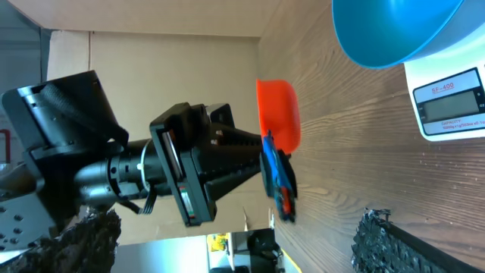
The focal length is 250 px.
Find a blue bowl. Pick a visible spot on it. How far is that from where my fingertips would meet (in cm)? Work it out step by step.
Where the fingertips would meet: pixel (239, 225), depth ≈ 9.5 cm
Blue bowl: pixel (392, 31), depth ≈ 27.4 cm
Forward = object depth − fingertip depth = 27.4 − 9.5 = 17.9 cm
Right of the fingertips ≈ 17.1 cm
Down from the fingertips ≈ -15.1 cm
Distance = √(forward² + right² + down²) = √(17.9² + 17.1² + (-15.1)²) = 29.0 cm
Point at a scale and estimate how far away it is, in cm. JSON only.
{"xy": [445, 75], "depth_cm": 24.6}
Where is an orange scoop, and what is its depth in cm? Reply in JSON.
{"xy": [276, 95], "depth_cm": 17.9}
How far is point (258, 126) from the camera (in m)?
1.007
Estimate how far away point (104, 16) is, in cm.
70.0
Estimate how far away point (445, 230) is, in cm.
28.1
